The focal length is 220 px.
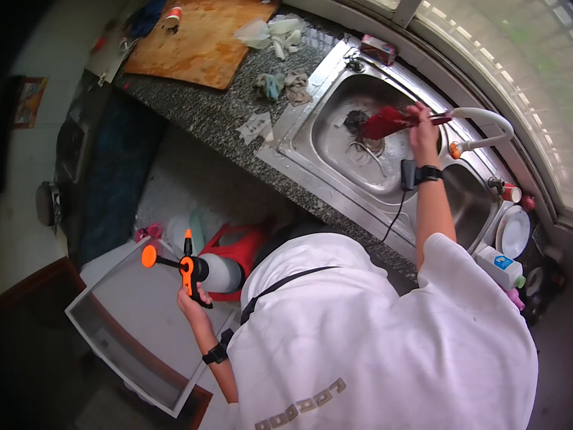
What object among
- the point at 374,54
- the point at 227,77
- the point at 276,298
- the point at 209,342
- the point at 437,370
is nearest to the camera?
the point at 437,370

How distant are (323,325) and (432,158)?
0.42 metres

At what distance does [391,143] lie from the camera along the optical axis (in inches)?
28.89

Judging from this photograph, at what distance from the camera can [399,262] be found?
635 mm

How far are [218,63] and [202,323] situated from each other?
0.76 m

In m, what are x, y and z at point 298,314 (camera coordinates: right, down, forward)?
(0.015, 0.148, 0.306)

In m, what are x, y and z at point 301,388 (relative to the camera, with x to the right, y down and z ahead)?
(0.011, 0.192, 0.188)

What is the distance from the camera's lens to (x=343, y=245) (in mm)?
481

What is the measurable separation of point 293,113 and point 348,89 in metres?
0.28

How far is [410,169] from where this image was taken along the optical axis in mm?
418

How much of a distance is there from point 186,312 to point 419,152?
0.65 m

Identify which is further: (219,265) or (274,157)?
(274,157)

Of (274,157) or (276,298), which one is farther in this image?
(274,157)

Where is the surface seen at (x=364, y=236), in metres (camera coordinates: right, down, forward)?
(0.238, 0.065, 0.643)

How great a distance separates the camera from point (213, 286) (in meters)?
0.53

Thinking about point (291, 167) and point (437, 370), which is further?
point (291, 167)

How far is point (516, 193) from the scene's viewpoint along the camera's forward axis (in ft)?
1.39

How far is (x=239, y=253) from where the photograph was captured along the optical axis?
1.12m

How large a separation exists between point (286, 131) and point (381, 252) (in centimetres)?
47.7

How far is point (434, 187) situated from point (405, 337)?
1.103 ft

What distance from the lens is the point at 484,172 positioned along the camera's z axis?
0.51m

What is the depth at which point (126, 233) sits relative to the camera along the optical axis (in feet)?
4.87

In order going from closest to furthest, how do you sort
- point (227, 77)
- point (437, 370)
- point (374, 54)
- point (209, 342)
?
1. point (437, 370)
2. point (209, 342)
3. point (374, 54)
4. point (227, 77)
